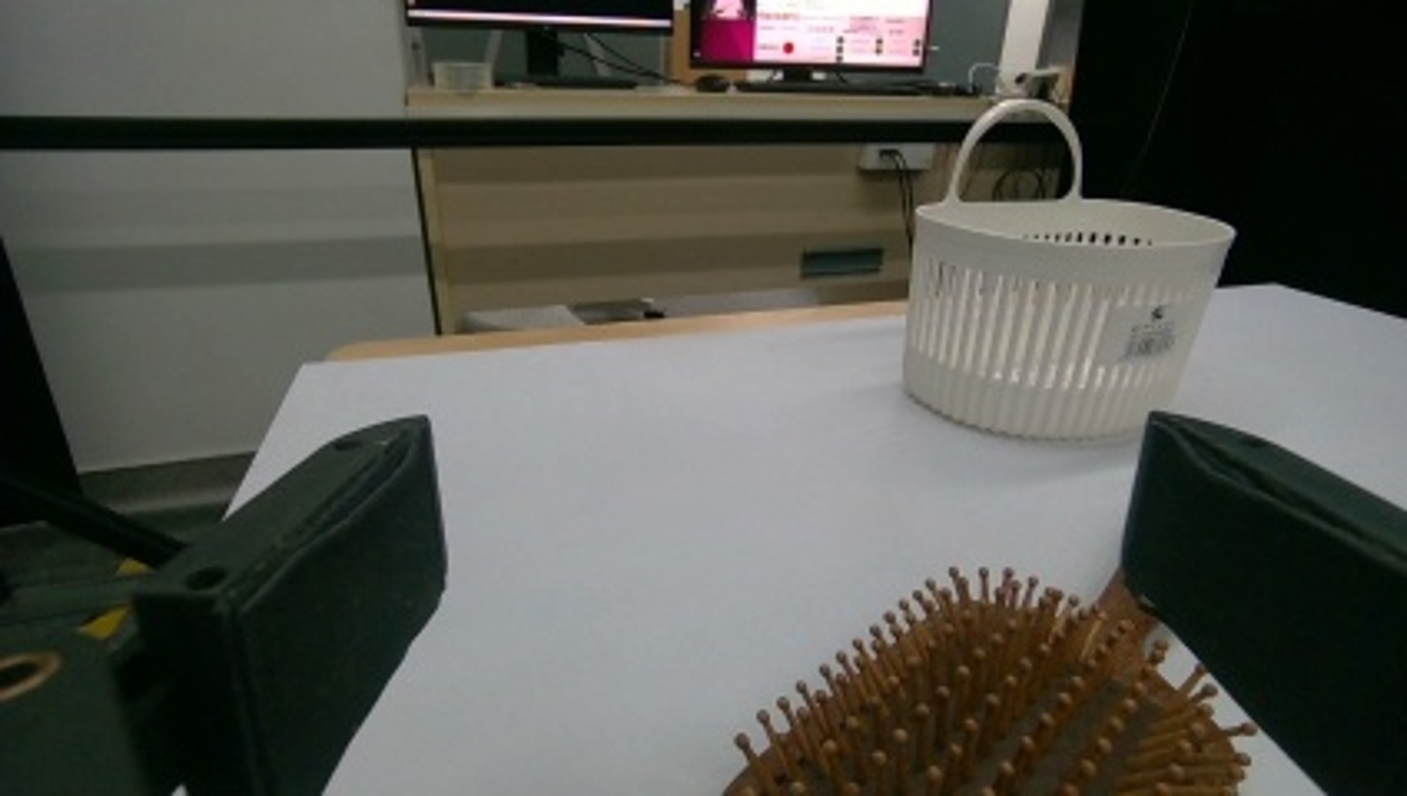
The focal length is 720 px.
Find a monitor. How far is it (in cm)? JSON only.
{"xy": [804, 38], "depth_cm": 175.3}
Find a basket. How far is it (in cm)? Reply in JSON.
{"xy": [1063, 286], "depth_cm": 32.2}
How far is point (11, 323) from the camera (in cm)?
110.5
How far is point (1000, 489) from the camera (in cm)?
32.0
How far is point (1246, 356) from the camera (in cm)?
48.4
